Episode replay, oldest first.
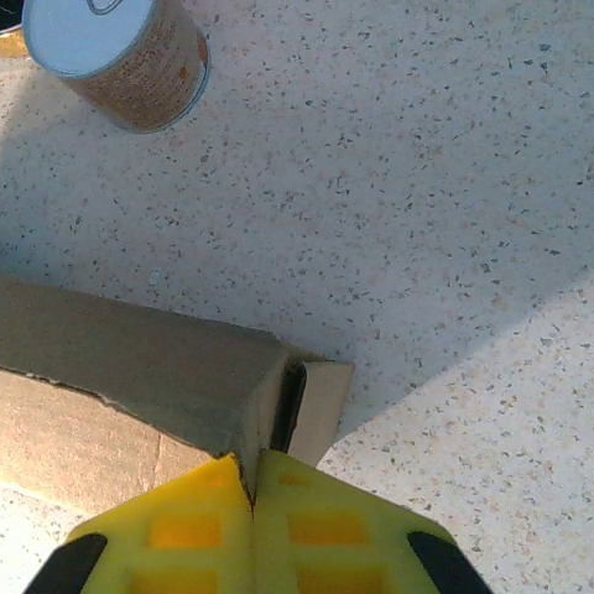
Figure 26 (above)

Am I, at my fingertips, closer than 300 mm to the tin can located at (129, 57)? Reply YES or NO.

YES.

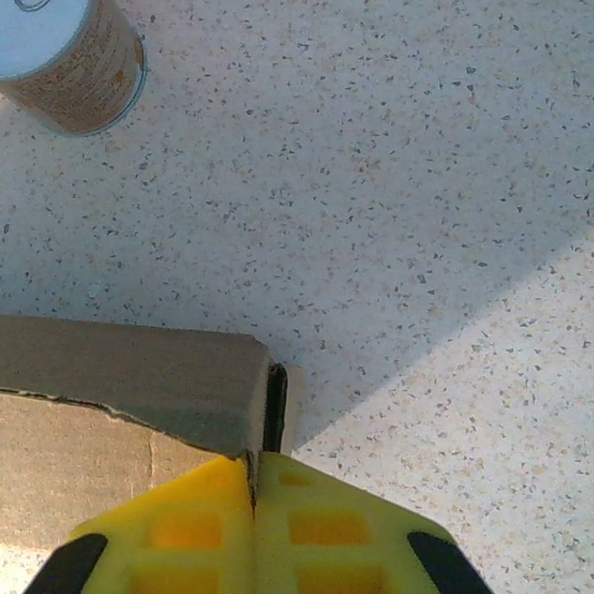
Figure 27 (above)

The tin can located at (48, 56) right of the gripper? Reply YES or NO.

NO.

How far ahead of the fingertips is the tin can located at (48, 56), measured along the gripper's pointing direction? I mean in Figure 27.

162 mm.

